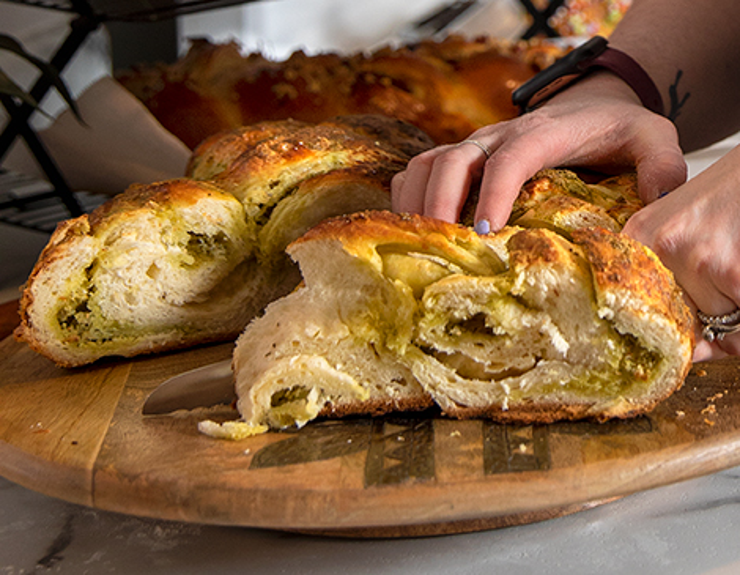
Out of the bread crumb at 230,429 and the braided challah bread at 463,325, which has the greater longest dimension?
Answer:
braided challah bread
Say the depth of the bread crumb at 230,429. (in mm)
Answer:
443
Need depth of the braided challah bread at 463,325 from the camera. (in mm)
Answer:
450
